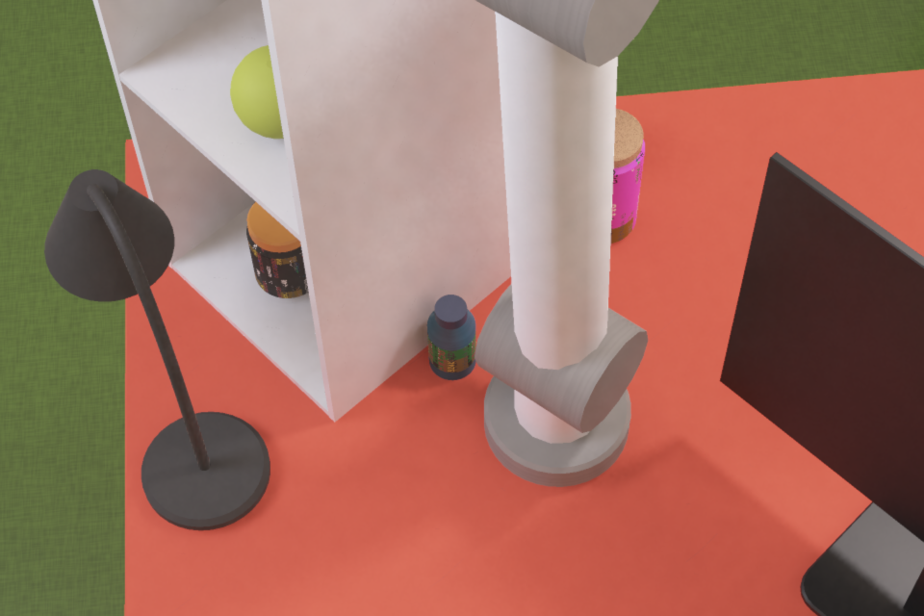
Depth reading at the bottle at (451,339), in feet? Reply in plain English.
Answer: It's 5 feet away.
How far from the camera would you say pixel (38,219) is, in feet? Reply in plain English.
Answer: Approximately 9 feet.
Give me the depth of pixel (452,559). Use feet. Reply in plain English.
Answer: Close to 5 feet.
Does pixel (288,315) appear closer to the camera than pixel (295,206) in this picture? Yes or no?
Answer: No.
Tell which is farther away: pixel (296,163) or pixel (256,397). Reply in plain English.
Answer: Pixel (256,397) is more distant.
